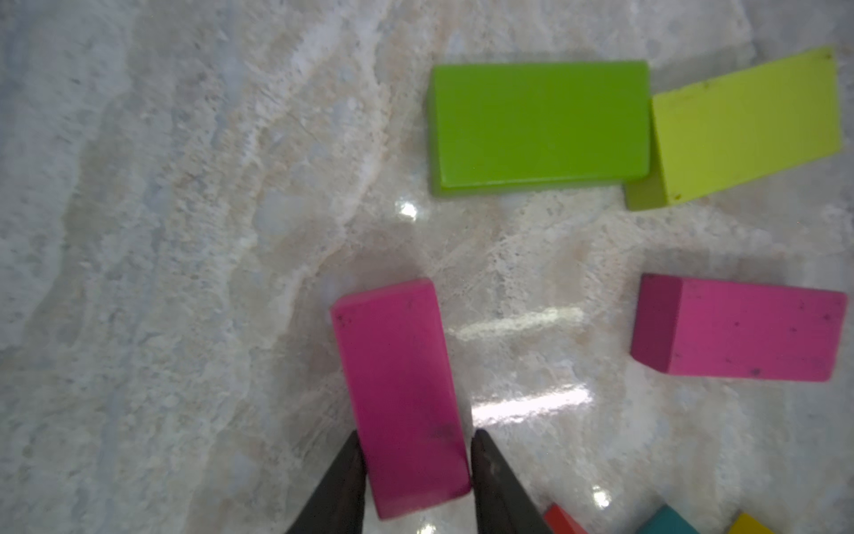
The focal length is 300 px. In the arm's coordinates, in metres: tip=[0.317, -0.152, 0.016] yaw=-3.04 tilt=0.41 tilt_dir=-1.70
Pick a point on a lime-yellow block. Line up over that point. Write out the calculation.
Lime-yellow block: pixel (748, 123)
Spot straight below the gripper: (420, 440)
Offset right in the picture ≈ 0.094 m
Offset up in the picture ≈ 0.090 m
Picture right, in the arm's axes = (cos(yaw), sin(yaw)) = (cos(-3.04), sin(-3.04)) = (-0.995, -0.101)
Picture up, in the arm's axes = (-sin(yaw), cos(yaw)) = (0.101, -0.995)
Move = offset right · picture right + offset up · picture up = 0.094 · (-0.995, -0.101) + 0.090 · (0.101, -0.995) = (-0.084, -0.099) m
Goal = tip + move = (0.317, -0.152) + (-0.084, -0.099) = (0.233, -0.251) m
Distance to move = √((-0.084)² + (-0.099)²) = 0.130 m
Lined up before the move (within 0.02 m)? 0.130 ≥ 0.02, so no
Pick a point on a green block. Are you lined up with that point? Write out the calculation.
Green block: pixel (529, 125)
Spot straight below the gripper: (420, 440)
Offset right in the picture ≈ 0.028 m
Offset up in the picture ≈ 0.087 m
Picture right, in the arm's axes = (cos(yaw), sin(yaw)) = (cos(-3.04), sin(-3.04)) = (-0.995, -0.101)
Picture up, in the arm's axes = (-sin(yaw), cos(yaw)) = (0.101, -0.995)
Move = offset right · picture right + offset up · picture up = 0.028 · (-0.995, -0.101) + 0.087 · (0.101, -0.995) = (-0.019, -0.089) m
Goal = tip + move = (0.317, -0.152) + (-0.019, -0.089) = (0.298, -0.241) m
Distance to move = √((-0.019)² + (-0.089)²) = 0.091 m
Lined up (within 0.02 m)? 0.091 ≥ 0.02, so no
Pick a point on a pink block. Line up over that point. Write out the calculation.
Pink block: pixel (387, 321)
Spot straight below the gripper: (420, 440)
Offset right in the picture ≈ -0.010 m
Offset up in the picture ≈ 0.038 m
Picture right, in the arm's axes = (cos(yaw), sin(yaw)) = (cos(-3.04), sin(-3.04)) = (-0.995, -0.101)
Picture up, in the arm's axes = (-sin(yaw), cos(yaw)) = (0.101, -0.995)
Move = offset right · picture right + offset up · picture up = -0.010 · (-0.995, -0.101) + 0.038 · (0.101, -0.995) = (0.014, -0.037) m
Goal = tip + move = (0.317, -0.152) + (0.014, -0.037) = (0.331, -0.189) m
Distance to move = √(0.014² + (-0.037)²) = 0.040 m
Lined up before the move (within 0.02 m)? 0.040 ≥ 0.02, so no
